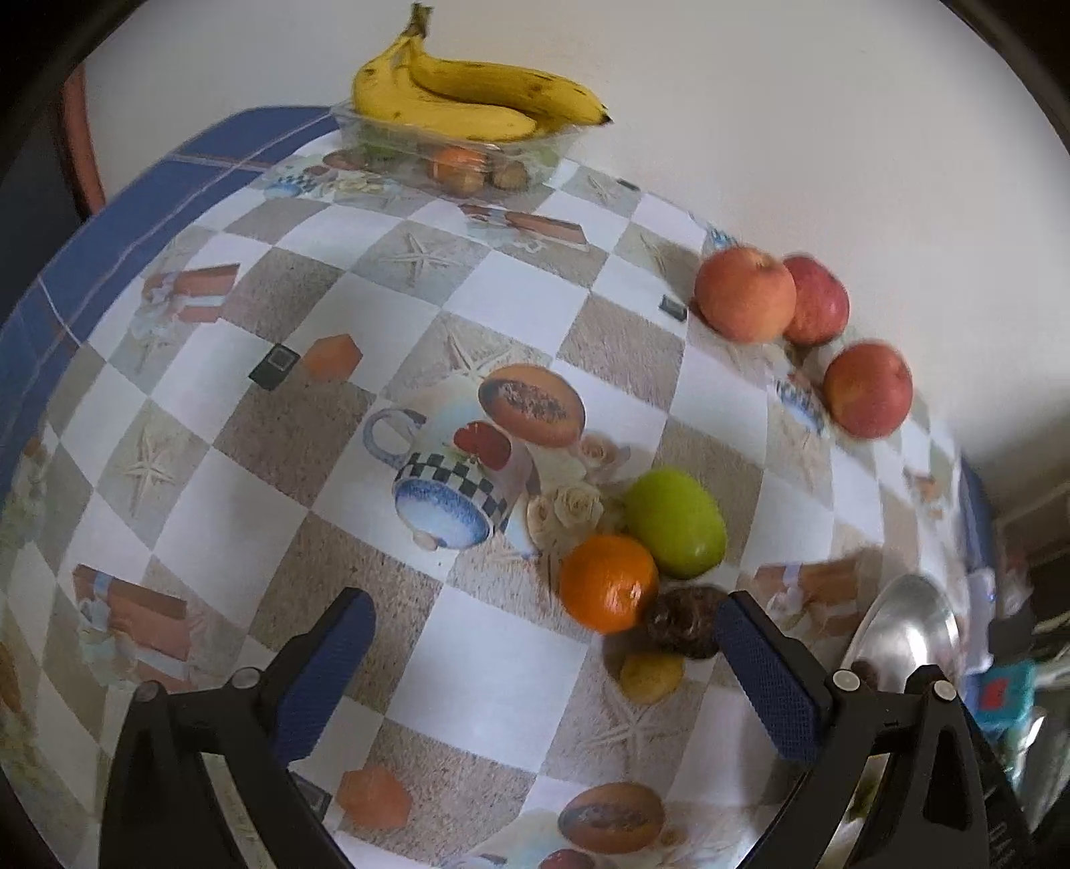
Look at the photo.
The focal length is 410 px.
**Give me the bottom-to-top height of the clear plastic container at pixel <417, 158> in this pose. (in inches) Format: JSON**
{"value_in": 1.6}

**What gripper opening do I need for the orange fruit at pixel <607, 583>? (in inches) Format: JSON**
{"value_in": 1.4}

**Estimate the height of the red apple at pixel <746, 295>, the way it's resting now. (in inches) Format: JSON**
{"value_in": 2.0}

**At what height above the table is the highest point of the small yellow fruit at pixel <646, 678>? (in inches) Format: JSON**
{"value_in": 0.8}

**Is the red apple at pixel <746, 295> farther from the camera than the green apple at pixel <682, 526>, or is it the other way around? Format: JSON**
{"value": "red apple"}

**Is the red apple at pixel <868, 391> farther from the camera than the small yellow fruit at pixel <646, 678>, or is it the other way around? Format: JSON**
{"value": "red apple"}

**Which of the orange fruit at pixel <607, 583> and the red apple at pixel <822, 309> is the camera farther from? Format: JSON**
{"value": "red apple"}

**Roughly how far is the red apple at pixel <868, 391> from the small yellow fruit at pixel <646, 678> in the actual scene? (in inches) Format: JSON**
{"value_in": 9.7}

